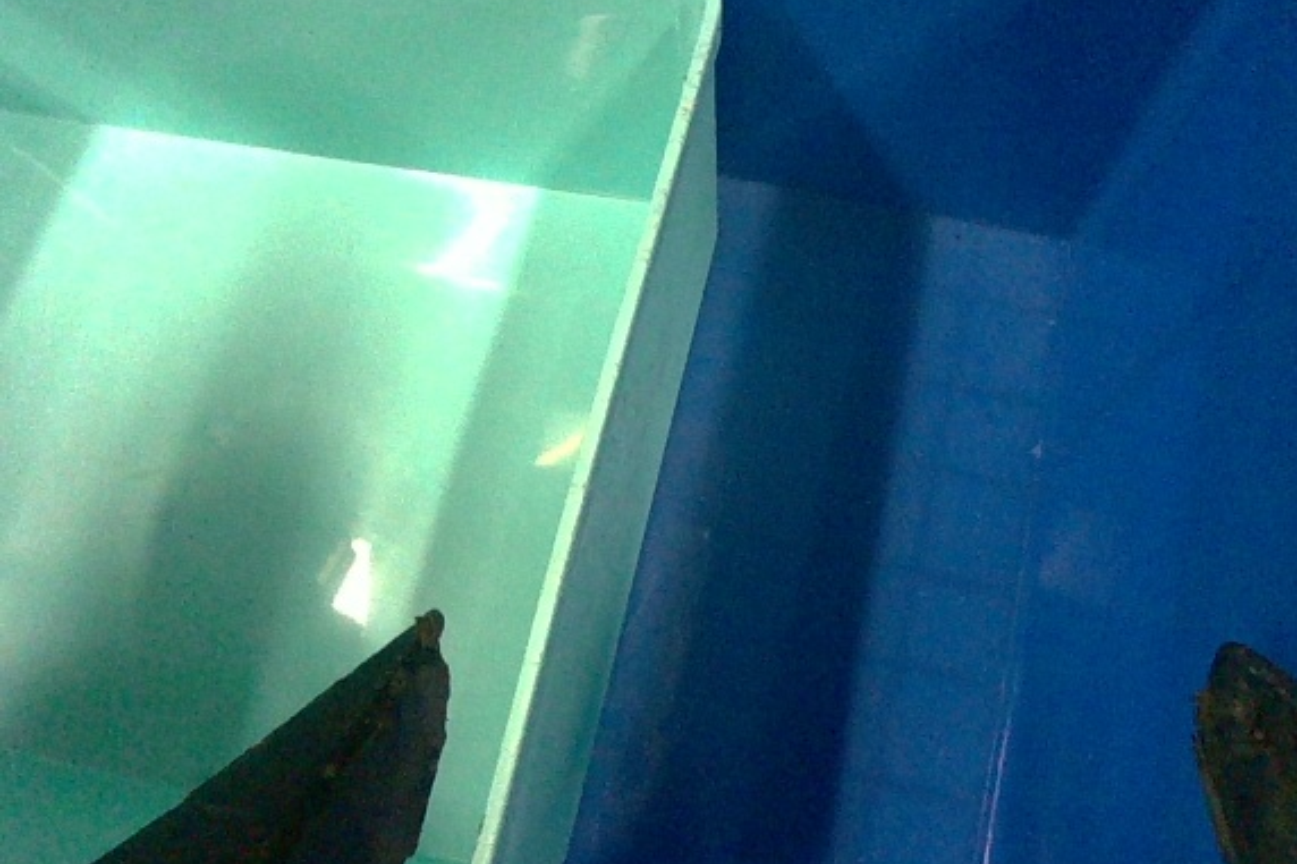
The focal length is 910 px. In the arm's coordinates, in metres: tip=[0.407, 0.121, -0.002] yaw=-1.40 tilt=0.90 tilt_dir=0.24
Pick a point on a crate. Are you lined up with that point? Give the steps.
Crate: at (1021, 461)
Where the gripper would land if lowered vertically: (822, 751)
Offset right in the image ~ 0.061 m
Offset up in the image ~ 0.084 m
Image right, in the arm's axes = (cos(yaw), sin(yaw)) = (cos(-1.40), sin(-1.40)) = (0.170, -0.985)
Image up, in the arm's axes = (-sin(yaw), cos(yaw)) = (0.985, 0.170)
Move = offset right * image right + offset up * image up = 0.061 * (0.170, -0.985) + 0.084 * (0.985, 0.170) = (0.093, -0.046) m
New position = tip + move = (0.407, 0.121) + (0.093, -0.046) = (0.500, 0.075) m
Distance to move = sqrt(0.093**2 + (-0.046)**2) = 0.104 m
Lined up (within 0.02 m)? 0.104 >= 0.02, so no
